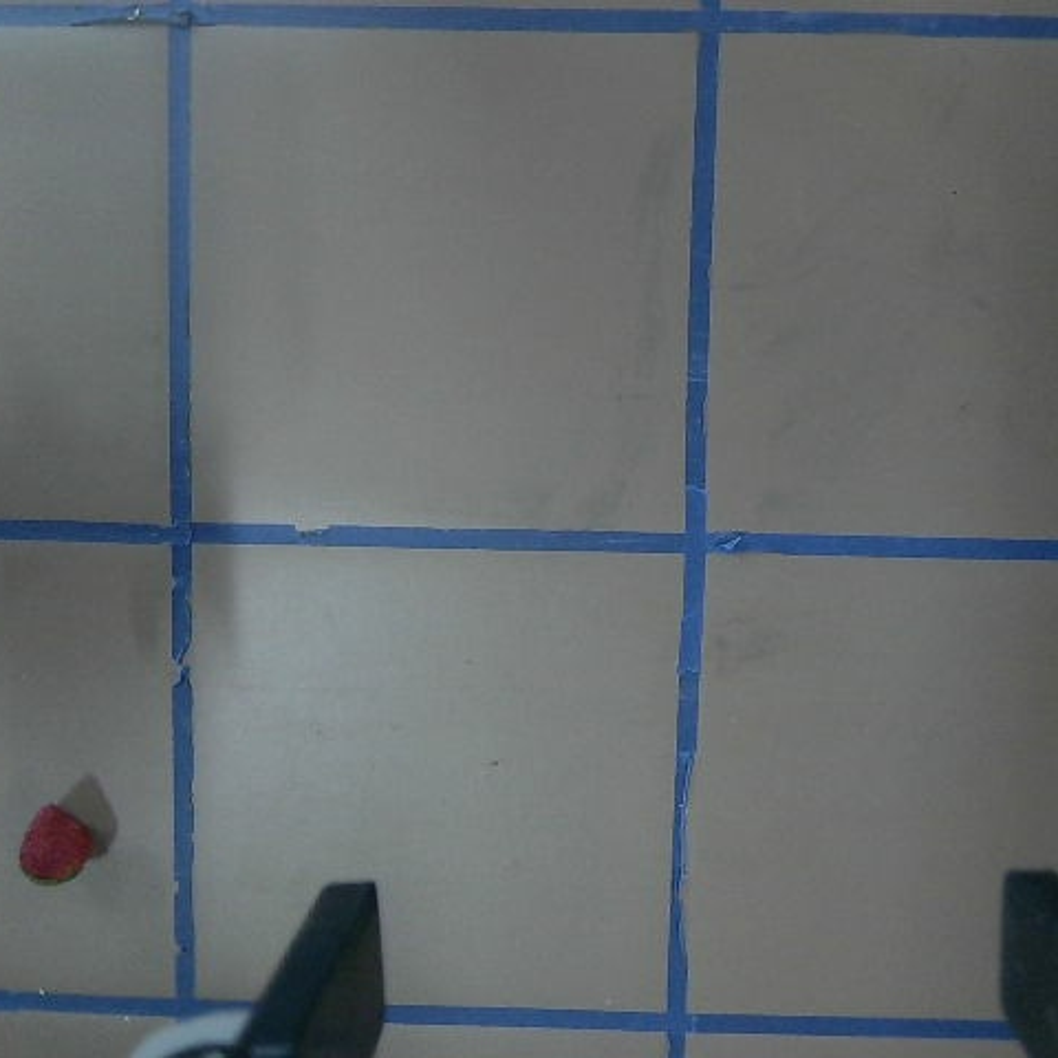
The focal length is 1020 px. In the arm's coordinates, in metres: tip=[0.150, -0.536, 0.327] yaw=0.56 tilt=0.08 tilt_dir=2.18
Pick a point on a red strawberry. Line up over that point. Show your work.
Red strawberry: at (58, 847)
Going straight down, the gripper lands at: (644, 639)
Error right in the image: about -0.272 m
Error up in the image: about -0.088 m
Image right, in the arm's axes = (cos(yaw), sin(yaw)) = (cos(0.56), sin(0.56)) = (0.847, 0.531)
Image up, in the arm's axes = (-sin(yaw), cos(yaw)) = (-0.531, 0.847)
Move = error right * image right + error up * image up = -0.272 * (0.847, 0.531) + (-0.088) * (-0.531, 0.847) = (-0.184, -0.219) m
Target = tip + move = (0.150, -0.536) + (-0.184, -0.219) = (-0.034, -0.755) m
Length of the move = sqrt((-0.184)^2 + (-0.219)^2) = 0.286 m
Lined up to begin with (within 0.02 m)? 0.286 >= 0.02, so no
